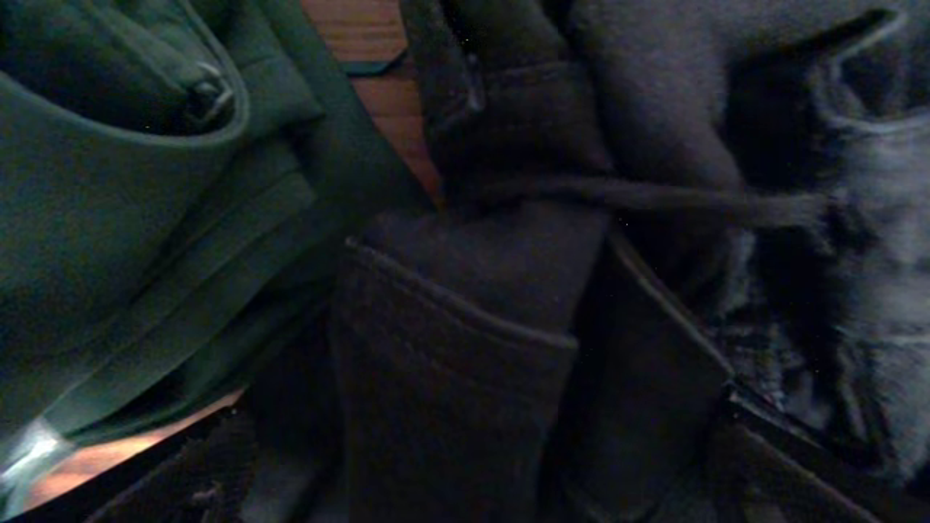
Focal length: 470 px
The alignment correction needed for the green garment seen at (x=198, y=160) in the gripper's frame is 3.4 cm to the left and 5.7 cm up.
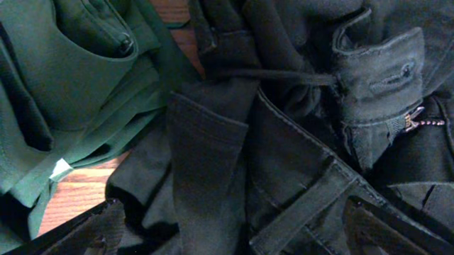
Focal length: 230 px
The alignment correction needed for the green garment seen at (x=95, y=64) in the gripper's frame is 4.9 cm to the left and 5.6 cm up.
